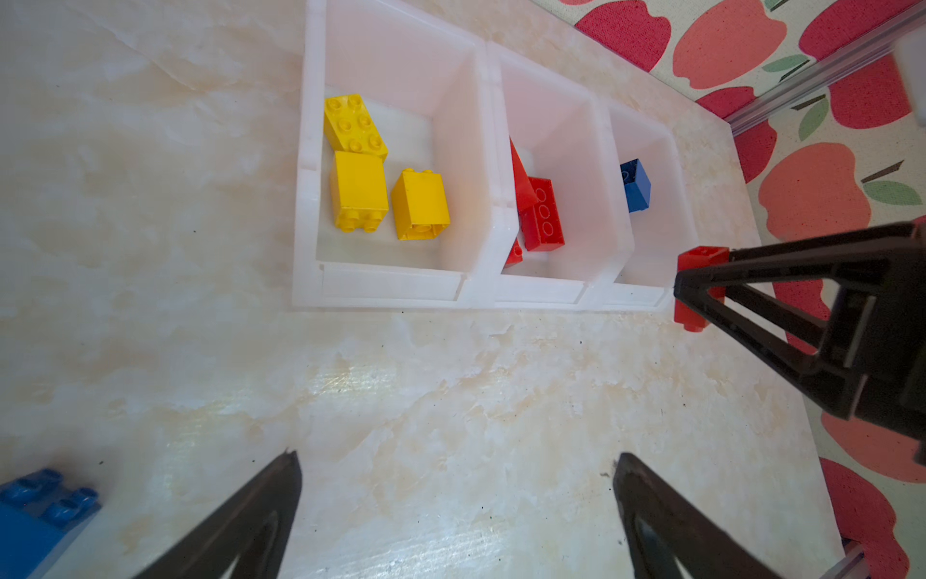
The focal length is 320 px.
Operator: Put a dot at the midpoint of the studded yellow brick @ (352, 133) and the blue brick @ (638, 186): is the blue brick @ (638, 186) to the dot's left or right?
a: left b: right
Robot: b: right
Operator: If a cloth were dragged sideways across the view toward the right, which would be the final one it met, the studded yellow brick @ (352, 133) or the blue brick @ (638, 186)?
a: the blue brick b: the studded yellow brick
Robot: a: the blue brick
